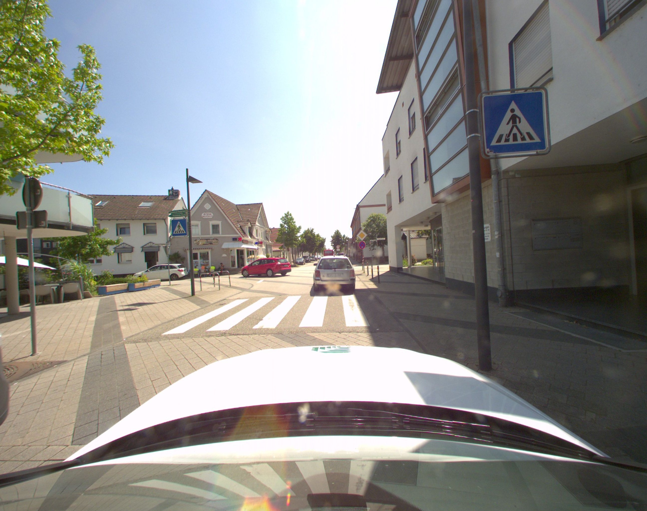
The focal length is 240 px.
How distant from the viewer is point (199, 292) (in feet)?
38.6

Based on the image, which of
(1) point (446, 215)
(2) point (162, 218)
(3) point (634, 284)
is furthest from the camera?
(2) point (162, 218)

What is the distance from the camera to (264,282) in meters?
14.8

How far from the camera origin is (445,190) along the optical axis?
7685 mm

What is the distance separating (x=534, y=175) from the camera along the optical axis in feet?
18.7

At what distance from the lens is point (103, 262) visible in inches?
949

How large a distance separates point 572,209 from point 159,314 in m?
11.2

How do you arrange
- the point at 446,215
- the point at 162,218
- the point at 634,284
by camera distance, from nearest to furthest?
1. the point at 634,284
2. the point at 446,215
3. the point at 162,218

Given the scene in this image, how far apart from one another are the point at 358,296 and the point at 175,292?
9.61 metres

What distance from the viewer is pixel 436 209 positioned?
1094cm

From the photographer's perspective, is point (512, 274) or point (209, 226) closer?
point (512, 274)

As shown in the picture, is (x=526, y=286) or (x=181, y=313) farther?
(x=181, y=313)

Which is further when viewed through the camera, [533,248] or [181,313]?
[181,313]

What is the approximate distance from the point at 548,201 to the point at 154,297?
14.2 m

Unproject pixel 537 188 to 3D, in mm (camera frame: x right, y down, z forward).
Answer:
(4915, -1523, 5692)

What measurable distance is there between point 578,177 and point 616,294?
2.81 m

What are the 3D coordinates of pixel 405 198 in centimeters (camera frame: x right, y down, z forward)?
(433, -303, 1343)

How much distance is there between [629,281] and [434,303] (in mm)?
4206

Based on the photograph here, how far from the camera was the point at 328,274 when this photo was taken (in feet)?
29.9

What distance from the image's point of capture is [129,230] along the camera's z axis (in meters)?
24.7

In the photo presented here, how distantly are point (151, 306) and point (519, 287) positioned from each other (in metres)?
11.1

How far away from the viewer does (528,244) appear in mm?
5698

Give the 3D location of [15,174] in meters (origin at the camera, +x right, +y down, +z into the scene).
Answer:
(-5.67, -1.42, 4.39)
